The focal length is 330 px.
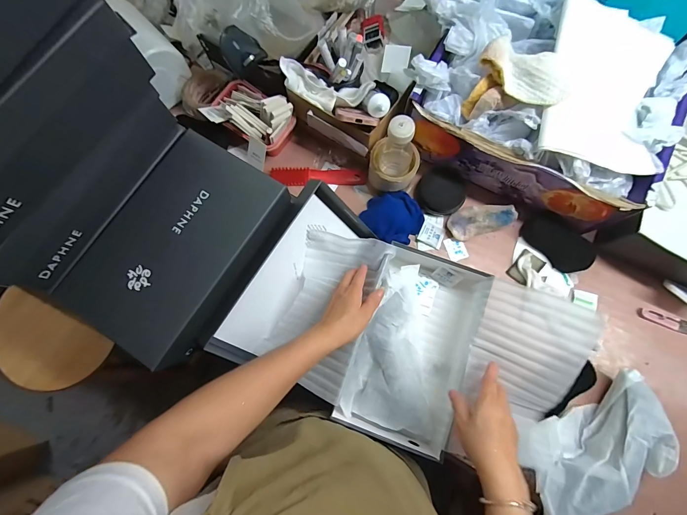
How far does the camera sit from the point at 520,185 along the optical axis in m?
0.591

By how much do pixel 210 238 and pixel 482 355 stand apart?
17.33 inches

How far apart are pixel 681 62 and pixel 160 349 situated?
2.945 ft

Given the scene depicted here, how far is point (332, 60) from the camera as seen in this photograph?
0.609m

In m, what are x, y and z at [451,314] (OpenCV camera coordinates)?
(0.196, 0.104, 0.603)

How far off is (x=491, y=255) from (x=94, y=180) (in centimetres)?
64.3

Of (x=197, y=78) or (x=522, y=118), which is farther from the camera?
(x=197, y=78)

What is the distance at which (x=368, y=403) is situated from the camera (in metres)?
0.529

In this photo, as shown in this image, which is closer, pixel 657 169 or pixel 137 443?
pixel 137 443

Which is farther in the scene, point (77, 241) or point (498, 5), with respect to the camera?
point (498, 5)

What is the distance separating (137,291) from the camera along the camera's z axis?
1.471 ft

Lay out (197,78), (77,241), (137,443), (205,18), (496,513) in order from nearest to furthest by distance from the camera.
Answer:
(137,443)
(496,513)
(77,241)
(205,18)
(197,78)

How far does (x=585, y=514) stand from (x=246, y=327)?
0.547 meters

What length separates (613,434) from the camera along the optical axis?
0.516 metres

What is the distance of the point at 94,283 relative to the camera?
0.453m

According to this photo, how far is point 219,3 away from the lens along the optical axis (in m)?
0.517

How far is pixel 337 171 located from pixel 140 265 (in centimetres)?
39.5

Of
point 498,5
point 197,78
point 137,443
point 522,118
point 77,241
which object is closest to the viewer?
point 137,443

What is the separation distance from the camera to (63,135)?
0.356 metres

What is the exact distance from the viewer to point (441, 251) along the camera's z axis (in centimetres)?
64.6

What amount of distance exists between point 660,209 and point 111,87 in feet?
2.978

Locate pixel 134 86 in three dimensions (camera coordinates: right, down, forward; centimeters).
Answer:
(-24.7, -20.3, 39.5)

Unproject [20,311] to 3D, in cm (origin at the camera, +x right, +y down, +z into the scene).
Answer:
(-67.1, 11.2, 69.4)
